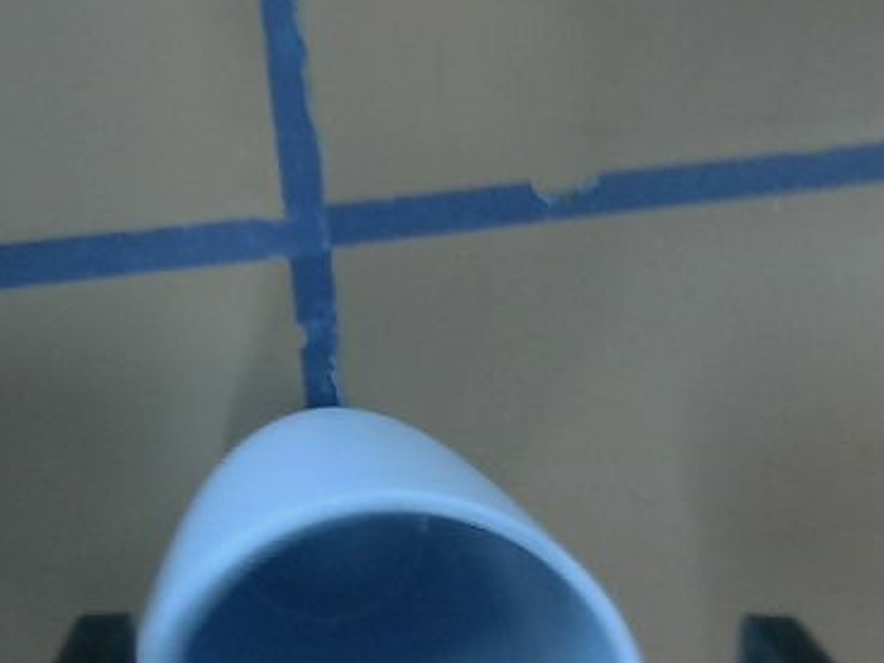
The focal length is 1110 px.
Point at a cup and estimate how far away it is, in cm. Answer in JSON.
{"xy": [375, 649], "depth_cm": 25.5}
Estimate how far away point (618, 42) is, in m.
0.26
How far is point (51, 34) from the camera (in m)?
0.24
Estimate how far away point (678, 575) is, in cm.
28.0
